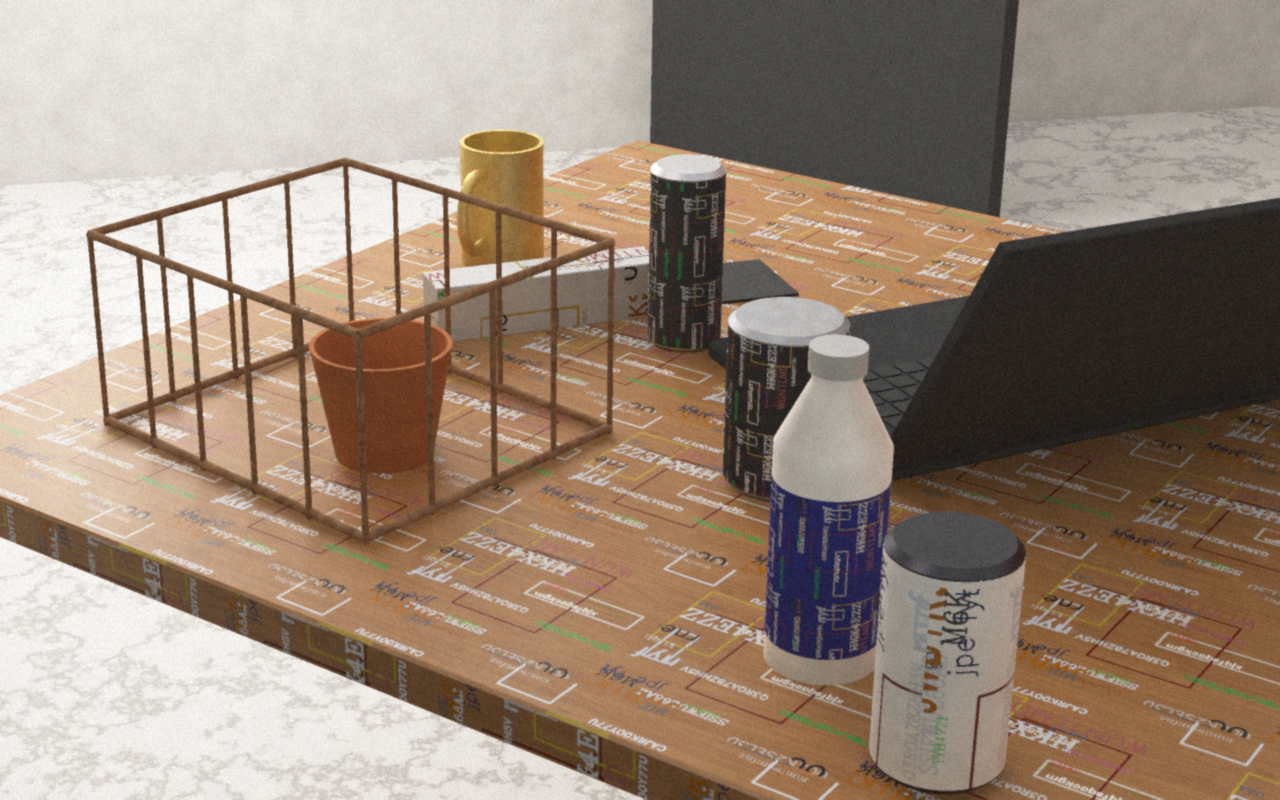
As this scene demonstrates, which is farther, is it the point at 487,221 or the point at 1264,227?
the point at 487,221

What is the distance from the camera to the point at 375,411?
1299 mm

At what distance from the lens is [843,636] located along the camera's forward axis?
1091 mm

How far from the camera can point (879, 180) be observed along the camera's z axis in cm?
386.0

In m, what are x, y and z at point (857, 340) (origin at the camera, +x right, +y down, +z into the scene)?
(0.109, -0.030, 1.066)

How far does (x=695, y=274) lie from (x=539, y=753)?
49.3 centimetres

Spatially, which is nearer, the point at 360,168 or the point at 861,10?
the point at 360,168

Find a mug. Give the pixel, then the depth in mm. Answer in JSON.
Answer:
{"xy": [506, 182], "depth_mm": 1629}

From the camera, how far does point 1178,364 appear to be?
135.5cm

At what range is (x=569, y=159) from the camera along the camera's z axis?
4.150m

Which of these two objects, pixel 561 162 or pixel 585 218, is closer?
pixel 585 218

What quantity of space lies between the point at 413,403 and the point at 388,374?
2.9cm

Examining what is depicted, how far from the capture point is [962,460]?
1.346 meters

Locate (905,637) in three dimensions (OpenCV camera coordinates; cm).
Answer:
(12.3, 11.0, 98.3)

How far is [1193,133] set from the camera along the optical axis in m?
4.392

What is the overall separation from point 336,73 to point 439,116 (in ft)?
0.716

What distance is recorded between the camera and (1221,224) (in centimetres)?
122.7

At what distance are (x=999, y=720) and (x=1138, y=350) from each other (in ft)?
1.278

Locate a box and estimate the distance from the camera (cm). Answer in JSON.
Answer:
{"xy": [534, 294], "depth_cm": 153.8}
